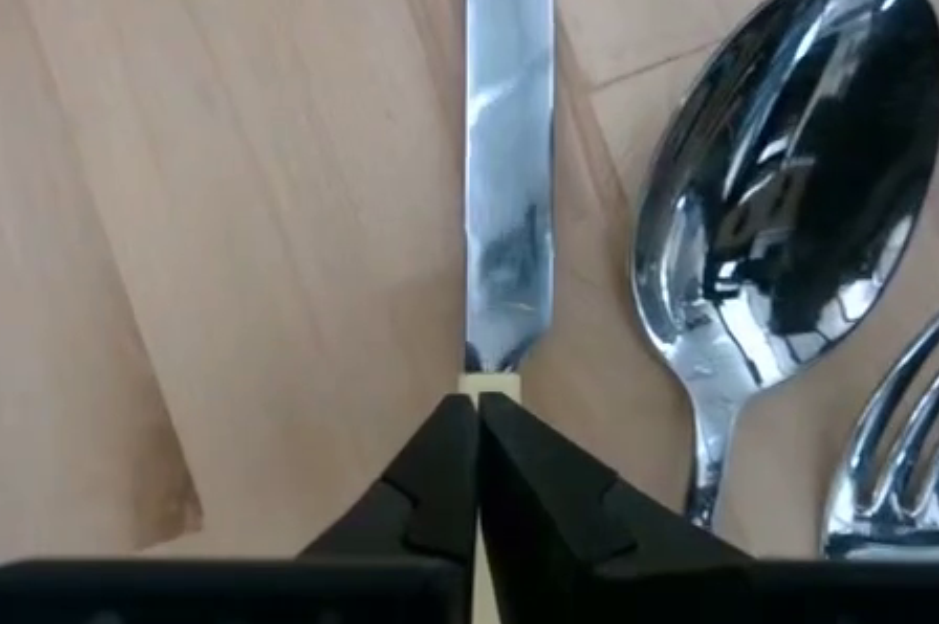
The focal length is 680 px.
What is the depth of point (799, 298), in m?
0.109
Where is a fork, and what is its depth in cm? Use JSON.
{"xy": [906, 520], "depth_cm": 11.2}
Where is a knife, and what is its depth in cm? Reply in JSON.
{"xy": [506, 172], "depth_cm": 11.7}
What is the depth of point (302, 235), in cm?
12.3
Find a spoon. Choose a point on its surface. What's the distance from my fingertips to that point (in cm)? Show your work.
Where the fingertips would meet: at (473, 416), depth ~ 10.9 cm
Spoon: at (789, 195), depth ~ 10.7 cm
Ahead = object depth - fingertip depth = 10.7 - 10.9 = -0.2 cm
Right of the fingertips ~ 5.0 cm
Down from the fingertips ~ -3.5 cm
Distance = sqrt(ahead**2 + right**2 + down**2) = sqrt((-0.2)**2 + 5.0**2 + (-3.5)**2) = 6.1 cm
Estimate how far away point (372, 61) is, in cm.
12.1
